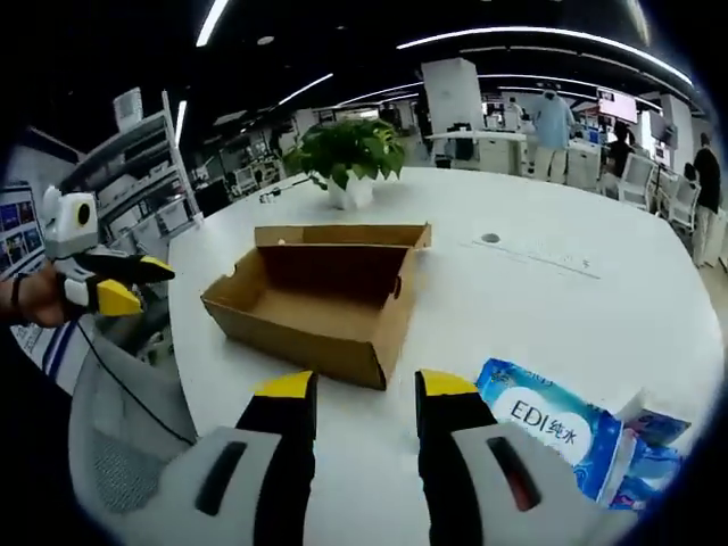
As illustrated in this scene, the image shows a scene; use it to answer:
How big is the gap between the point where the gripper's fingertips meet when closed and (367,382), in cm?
12.9

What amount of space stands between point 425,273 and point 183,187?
2.271 m

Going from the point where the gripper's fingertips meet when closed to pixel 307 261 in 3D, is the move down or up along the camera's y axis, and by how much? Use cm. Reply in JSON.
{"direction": "up", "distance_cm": 6.9}

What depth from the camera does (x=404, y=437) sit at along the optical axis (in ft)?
0.618

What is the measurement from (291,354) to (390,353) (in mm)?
122

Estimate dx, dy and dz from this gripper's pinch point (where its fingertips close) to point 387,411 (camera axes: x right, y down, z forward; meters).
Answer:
(0.012, 0.092, 0.089)

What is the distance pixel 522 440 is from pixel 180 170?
2.422 m

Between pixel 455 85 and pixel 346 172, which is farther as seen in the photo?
pixel 455 85

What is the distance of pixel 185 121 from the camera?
320.1 centimetres

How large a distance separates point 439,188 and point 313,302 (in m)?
0.611

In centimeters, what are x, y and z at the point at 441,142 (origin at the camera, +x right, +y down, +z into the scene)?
(142.7, -235.5, 385.7)

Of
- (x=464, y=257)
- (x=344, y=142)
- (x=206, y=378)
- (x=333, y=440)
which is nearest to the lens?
(x=333, y=440)

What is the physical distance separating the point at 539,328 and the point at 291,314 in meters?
0.370

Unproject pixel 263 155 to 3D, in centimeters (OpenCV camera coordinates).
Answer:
(-236.2, -265.0, 476.5)

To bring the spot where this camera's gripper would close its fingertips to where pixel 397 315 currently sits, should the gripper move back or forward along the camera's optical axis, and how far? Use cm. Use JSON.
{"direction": "forward", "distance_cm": 12.5}

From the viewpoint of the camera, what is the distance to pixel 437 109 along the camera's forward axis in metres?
4.371

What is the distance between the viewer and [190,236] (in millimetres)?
1089

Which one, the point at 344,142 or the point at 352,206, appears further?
the point at 352,206

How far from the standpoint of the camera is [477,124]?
4116mm

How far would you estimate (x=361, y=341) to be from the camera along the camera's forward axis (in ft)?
0.636

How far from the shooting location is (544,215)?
1.583 feet

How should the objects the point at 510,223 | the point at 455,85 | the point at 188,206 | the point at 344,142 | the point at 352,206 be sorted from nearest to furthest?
the point at 510,223 → the point at 344,142 → the point at 352,206 → the point at 188,206 → the point at 455,85

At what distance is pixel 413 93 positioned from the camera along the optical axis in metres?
4.520

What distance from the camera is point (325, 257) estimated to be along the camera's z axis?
1.201ft

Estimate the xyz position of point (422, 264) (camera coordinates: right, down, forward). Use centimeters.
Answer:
(10.3, -0.9, 42.1)

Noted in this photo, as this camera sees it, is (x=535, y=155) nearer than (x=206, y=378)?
No

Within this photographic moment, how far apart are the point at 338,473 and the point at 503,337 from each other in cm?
24.3
